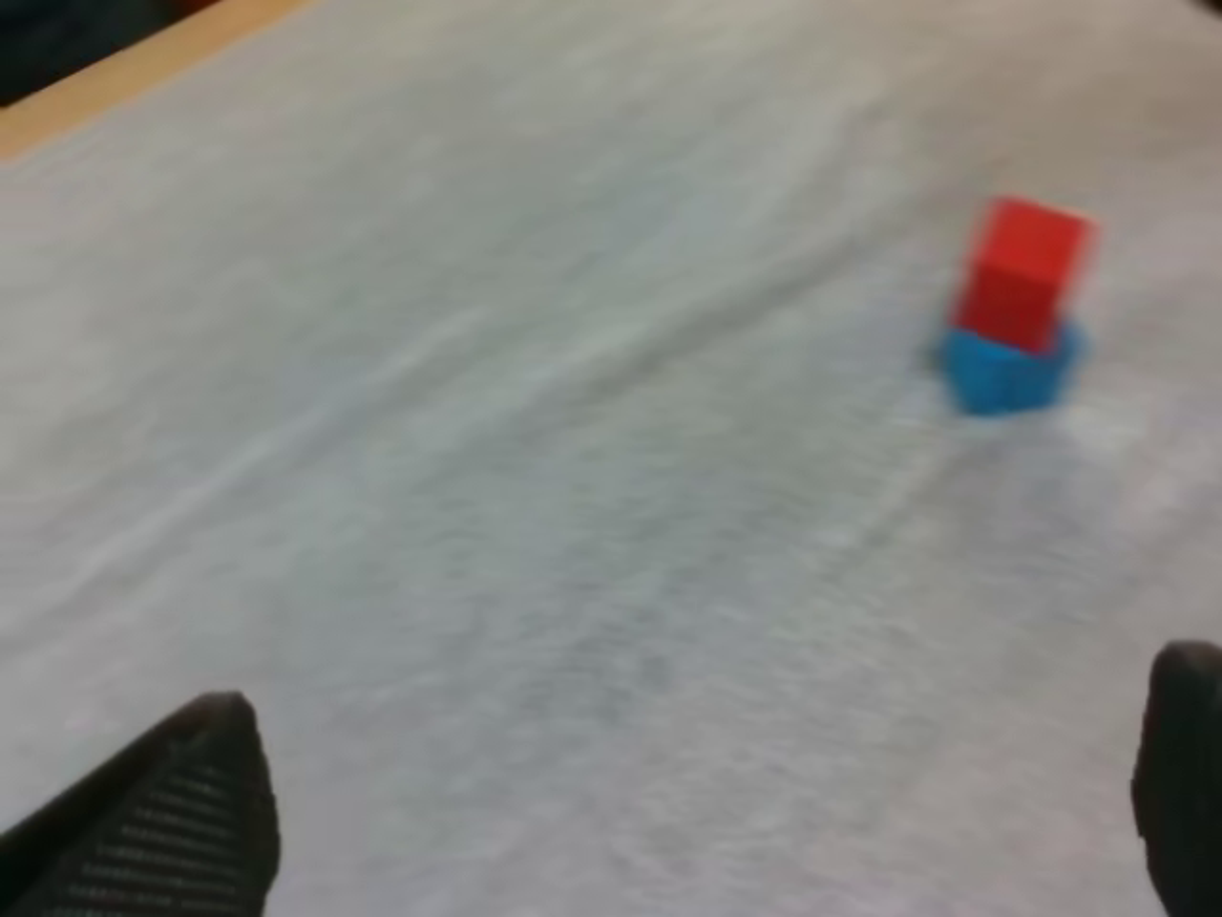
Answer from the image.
Looking through the camera, the red cube near <1033, 247> is about 45.1 cm away.
The breadth of the red cube near <1033, 247> is about 3.7 cm.
The depth of the blue cube near <995, 381> is 47.7 cm.
